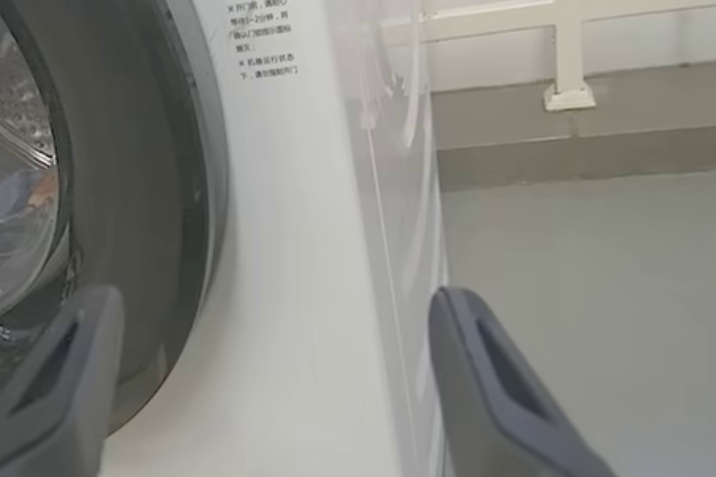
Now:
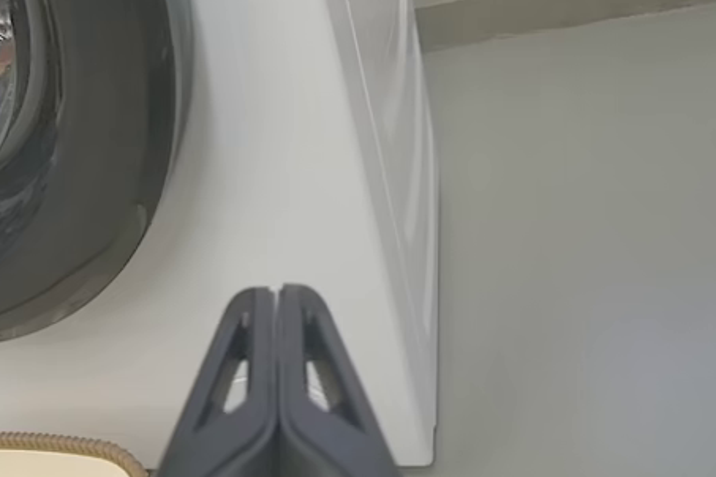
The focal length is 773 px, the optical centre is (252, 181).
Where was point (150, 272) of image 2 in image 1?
[162, 414]
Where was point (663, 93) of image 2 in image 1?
[677, 258]
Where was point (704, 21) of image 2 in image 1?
out of view
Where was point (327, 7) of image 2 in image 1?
[356, 187]
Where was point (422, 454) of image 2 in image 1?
out of view
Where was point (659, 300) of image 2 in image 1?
out of view
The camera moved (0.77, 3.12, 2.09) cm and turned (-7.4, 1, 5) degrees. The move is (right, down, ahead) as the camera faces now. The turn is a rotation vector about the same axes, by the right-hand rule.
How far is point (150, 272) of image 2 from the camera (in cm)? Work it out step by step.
In image 1: (162, 414)
Lens distortion: small
Corrected for the turn = (162, 414) rotated by (7.4, -1, -5) degrees = (167, 316)
Parallax in y = 316 - 272 = 44 px
Pixels from centre = 316 - 181 = 135 px
Depth = (focal length × move down - pixels from centre × move ahead) / parallax = (773 × 3.12 - 135 × 2.09) / 44 = (2411.76 - 282.15) / 44 = 2129.61 / 44 = 48.4 cm
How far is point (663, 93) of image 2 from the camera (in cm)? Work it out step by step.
In image 1: (677, 258)
Lens distortion: small
Corrected for the turn = (677, 258) rotated by (7.4, -1, -5) degrees = (660, 121)
Parallax in y = 121 - 93 = 28 px
Pixels from centre = 121 - 181 = -60 px
Depth = (focal length × move down - pixels from centre × move ahead) / parallax = (773 × 3.12 - (-60) × 2.09) / 28 = (2411.76 - (-125.4)) / 28 = 2537.16 / 28 = 90.6 cm
